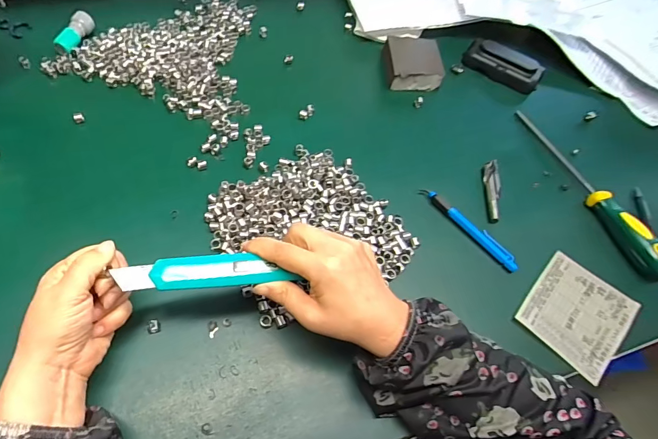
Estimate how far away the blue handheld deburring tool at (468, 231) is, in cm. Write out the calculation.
Edge pixels: (427, 190), (516, 270)
Actual span parallel to the image plane ≈ 12.7 cm
Apparent span = √((516 - 427)² + (270 - 190)²) = 120 px
Focal length ≈ 380 px
Distance from the camera = focal length · actual span / apparent span = 380 · 12.7 / 120 = 40.2 cm
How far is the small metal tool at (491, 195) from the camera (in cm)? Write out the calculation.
Edge pixels: (488, 161), (497, 222)
Actual span parallel to the image plane ≈ 7.1 cm
Apparent span = √((497 - 488)² + (222 - 161)²) = 62 px
Distance from the camera = focal length · actual span / apparent span = 380 · 7.1 / 62 = 43.5 cm
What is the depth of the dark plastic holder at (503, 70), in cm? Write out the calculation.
Edge pixels: (467, 48), (540, 81)
Actual span parallel to the image plane ≈ 11.0 cm
Apparent span = √((540 - 467)² + (81 - 48)²) = 80 px
Distance from the camera = focal length · actual span / apparent span = 380 · 11.0 / 80 = 52.2 cm
